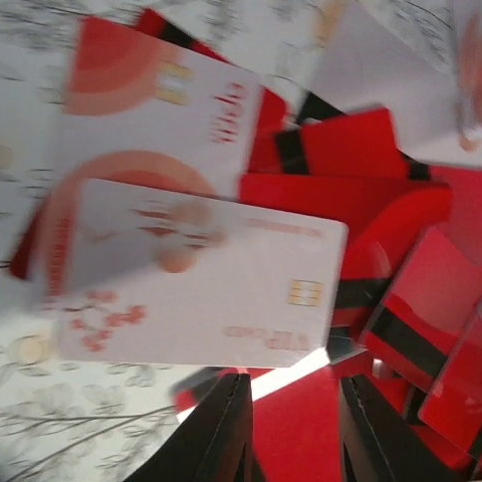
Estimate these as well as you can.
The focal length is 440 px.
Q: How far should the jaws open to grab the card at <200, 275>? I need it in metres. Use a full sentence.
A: From the image, the width of the card at <200, 275> is estimated at 0.053 metres.
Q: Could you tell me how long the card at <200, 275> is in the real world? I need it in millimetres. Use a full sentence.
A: The longest side of the card at <200, 275> is approximately 89 millimetres.
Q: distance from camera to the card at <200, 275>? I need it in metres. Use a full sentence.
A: In this image, the depth of the card at <200, 275> is roughly 0.138 metres.
